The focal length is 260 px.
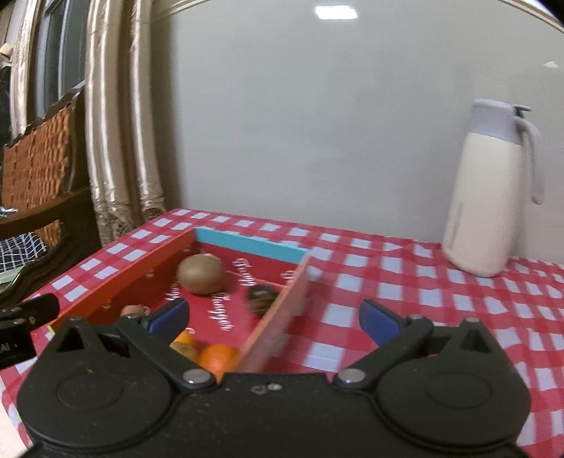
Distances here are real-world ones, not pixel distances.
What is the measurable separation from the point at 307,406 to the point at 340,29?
537 millimetres

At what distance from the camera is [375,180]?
0.46 meters

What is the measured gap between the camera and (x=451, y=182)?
1.305 feet

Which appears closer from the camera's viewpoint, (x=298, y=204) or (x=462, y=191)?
(x=462, y=191)

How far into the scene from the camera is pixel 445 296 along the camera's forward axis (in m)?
0.29

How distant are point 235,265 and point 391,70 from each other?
1.388 feet

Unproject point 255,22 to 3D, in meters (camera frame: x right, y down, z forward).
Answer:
(-0.042, -0.448, 0.407)

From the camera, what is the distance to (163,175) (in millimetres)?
655

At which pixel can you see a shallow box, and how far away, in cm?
(123,282), 24.7 cm

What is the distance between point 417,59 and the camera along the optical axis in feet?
1.09

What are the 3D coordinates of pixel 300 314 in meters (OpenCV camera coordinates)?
(0.028, 0.083, 0.280)

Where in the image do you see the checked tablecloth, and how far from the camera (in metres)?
[387,282], 0.326 metres

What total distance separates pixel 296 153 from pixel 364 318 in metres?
0.43

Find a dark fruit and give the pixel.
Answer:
(261, 299)

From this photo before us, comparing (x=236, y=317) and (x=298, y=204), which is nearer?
(x=236, y=317)

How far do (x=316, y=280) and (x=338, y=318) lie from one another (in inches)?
2.90

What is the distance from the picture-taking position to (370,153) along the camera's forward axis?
443mm

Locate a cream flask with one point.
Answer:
(486,197)

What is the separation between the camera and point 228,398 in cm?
5.0

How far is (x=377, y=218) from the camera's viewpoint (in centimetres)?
48.5

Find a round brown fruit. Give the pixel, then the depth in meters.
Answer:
(200, 274), 0.290 meters

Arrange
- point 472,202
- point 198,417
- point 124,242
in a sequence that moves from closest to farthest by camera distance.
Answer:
point 198,417, point 472,202, point 124,242
